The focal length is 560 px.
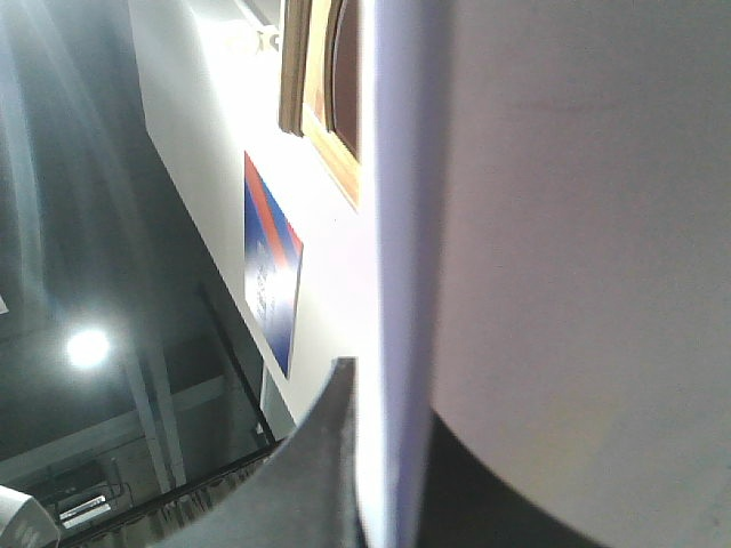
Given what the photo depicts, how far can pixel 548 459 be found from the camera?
428mm

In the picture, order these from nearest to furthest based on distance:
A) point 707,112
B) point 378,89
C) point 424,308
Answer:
point 378,89
point 424,308
point 707,112

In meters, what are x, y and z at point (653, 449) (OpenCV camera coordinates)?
(0.199, 0.135, 0.395)

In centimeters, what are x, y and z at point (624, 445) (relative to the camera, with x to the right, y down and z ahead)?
(18.2, 13.6, 40.3)

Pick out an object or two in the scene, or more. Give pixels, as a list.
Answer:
- blue-and-red wall sign [272, 275]

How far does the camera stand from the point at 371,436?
95mm

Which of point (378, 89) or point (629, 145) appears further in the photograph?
point (629, 145)

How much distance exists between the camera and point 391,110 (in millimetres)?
68

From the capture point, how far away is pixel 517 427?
1.406 ft

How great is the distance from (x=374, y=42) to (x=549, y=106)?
303mm

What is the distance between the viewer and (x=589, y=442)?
413 mm

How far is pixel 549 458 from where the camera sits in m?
0.427

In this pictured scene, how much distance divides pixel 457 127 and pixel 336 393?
0.306m

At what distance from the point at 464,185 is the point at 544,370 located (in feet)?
0.490

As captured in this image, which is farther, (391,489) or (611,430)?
(611,430)

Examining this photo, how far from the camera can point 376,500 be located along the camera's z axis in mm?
77

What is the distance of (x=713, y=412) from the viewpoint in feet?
1.221

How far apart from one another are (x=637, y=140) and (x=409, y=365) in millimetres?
281
